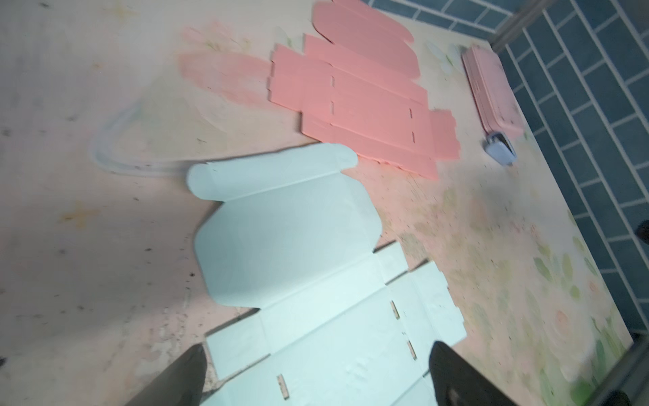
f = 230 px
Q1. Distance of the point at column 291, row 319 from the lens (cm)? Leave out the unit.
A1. 22.6

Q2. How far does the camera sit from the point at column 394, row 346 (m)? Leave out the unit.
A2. 0.258

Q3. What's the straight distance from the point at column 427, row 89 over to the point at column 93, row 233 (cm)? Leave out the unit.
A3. 52.2

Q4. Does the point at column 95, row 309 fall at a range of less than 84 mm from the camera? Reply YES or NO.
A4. NO.

